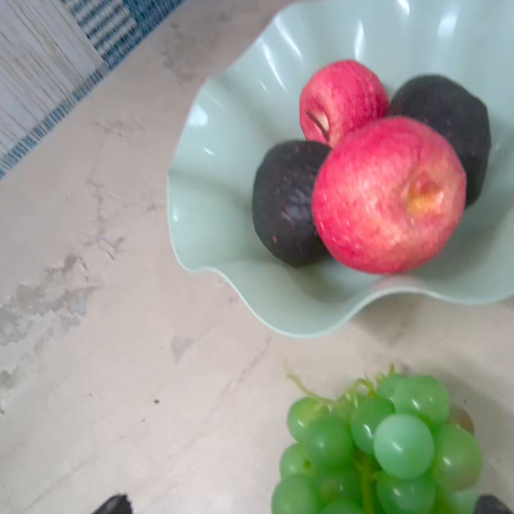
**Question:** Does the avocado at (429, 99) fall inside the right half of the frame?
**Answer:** yes

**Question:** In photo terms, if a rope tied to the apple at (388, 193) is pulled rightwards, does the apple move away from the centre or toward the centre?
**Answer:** away from the centre

